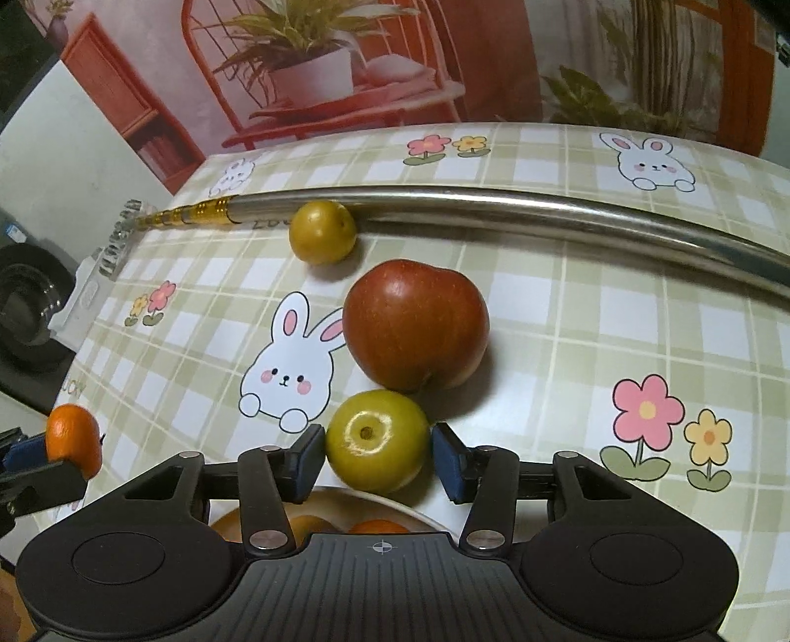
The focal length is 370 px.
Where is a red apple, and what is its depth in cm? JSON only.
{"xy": [414, 324], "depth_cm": 15.3}
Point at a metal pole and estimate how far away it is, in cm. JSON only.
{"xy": [493, 202], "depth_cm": 20.7}
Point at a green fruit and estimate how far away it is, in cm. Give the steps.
Location: (377, 447)
Endpoints: (368, 491), (388, 390)
Size in the image = sqrt((388 - 368)**2 + (491 - 390)**2) = 103 px
Real size ~ 4.4 cm
Depth = focal length * real size / size in the image = 370 * 4.4 / 103 = 15.8 cm
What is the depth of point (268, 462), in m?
0.093
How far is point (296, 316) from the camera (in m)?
0.251
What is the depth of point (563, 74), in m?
0.353
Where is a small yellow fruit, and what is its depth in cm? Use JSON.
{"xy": [324, 230], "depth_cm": 23.3}
